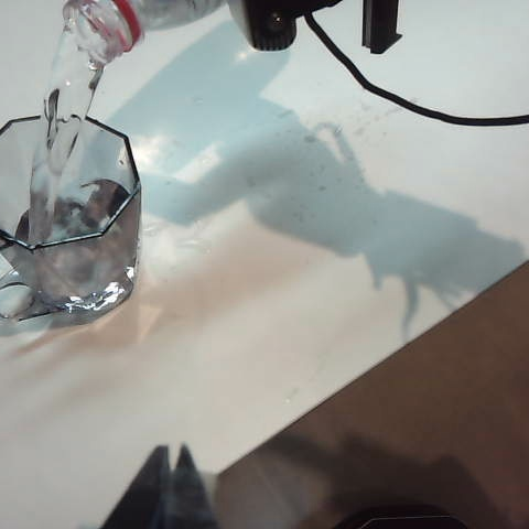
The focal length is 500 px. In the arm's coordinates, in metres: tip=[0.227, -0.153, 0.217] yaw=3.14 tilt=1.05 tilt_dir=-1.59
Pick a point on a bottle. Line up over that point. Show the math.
Bottle: pixel (107, 28)
Spot straight below the gripper: below the image
Error right in the image: about -0.041 m
Error up in the image: about 0.183 m
Image right, in the arm's axes = (cos(yaw), sin(yaw)) = (cos(3.14), sin(3.14)) = (-1.000, 0.002)
Image up, in the arm's axes = (-sin(yaw), cos(yaw)) = (-0.002, -1.000)
Move = error right * image right + error up * image up = -0.041 * (-1.000, 0.002) + 0.183 * (-0.002, -1.000) = (0.041, -0.183) m
Goal = tip + move = (0.227, -0.153) + (0.041, -0.183) = (0.268, -0.336) m
Length of the move = sqrt(0.041^2 + (-0.183)^2) = 0.188 m
Lined up to begin with (within 0.02 m)? 0.188 >= 0.02, so no
